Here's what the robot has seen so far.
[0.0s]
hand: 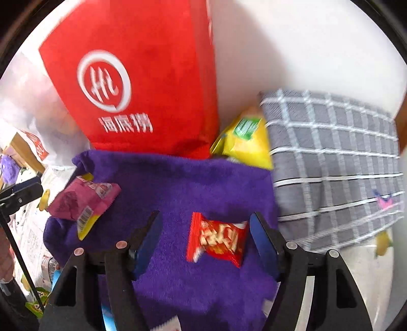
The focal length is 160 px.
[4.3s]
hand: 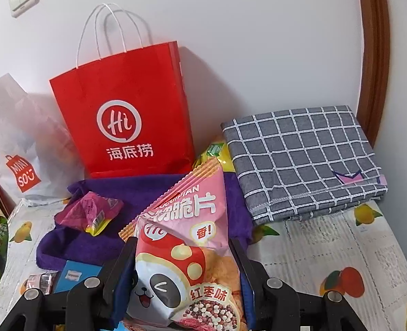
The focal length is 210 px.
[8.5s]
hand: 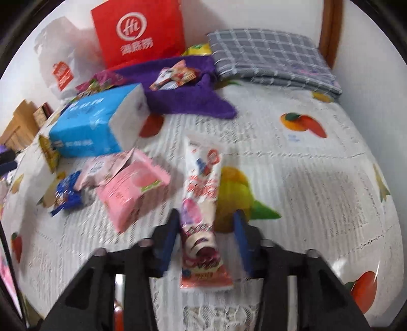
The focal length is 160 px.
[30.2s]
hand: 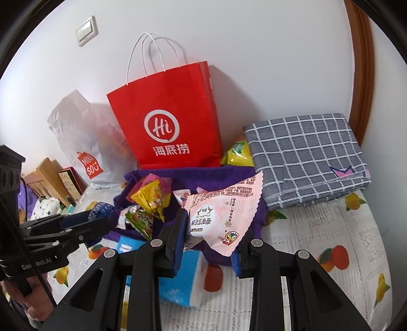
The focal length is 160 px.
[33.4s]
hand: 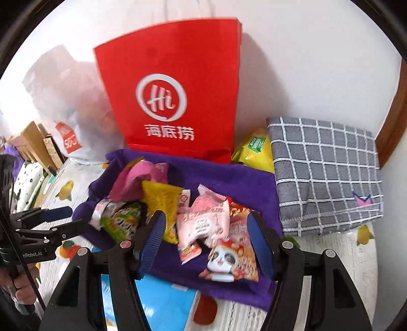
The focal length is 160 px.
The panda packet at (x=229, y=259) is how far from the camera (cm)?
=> The depth is 16.4 cm.
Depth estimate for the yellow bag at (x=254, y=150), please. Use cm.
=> Roughly 28.6 cm from the viewpoint.
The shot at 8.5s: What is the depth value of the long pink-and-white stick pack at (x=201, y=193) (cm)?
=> Close to 10.8 cm.
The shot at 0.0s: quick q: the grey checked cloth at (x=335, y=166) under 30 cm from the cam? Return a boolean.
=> True
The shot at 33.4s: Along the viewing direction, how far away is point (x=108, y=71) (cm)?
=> Roughly 17.7 cm from the viewpoint.
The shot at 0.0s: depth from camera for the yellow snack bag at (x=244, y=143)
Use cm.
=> Maybe 19.9 cm.
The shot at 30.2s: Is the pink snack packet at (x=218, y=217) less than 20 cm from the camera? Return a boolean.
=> True
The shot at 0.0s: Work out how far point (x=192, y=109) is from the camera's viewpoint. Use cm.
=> Depth: 15.4 cm.
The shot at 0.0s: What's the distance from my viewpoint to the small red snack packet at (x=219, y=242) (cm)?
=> 14.9 cm, roughly.
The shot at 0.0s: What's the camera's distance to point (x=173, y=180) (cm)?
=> Maybe 21.8 cm.
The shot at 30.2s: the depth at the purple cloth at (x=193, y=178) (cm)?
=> It's about 39.2 cm away.
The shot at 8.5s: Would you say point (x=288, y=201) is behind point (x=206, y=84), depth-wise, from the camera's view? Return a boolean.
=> False
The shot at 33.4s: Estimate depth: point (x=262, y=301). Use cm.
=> The depth is 13.6 cm.
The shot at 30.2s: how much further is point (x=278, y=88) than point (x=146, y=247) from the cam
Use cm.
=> Point (x=278, y=88) sits 26.6 cm further back.
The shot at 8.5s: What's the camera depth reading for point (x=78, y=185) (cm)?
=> Approximately 13.8 cm.
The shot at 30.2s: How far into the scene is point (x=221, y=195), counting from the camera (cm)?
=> I'd say 10.1 cm.
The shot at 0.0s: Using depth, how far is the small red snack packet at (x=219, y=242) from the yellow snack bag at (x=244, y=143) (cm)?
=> Close to 12.6 cm.
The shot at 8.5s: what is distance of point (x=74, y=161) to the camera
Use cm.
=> It's 17.6 cm away.
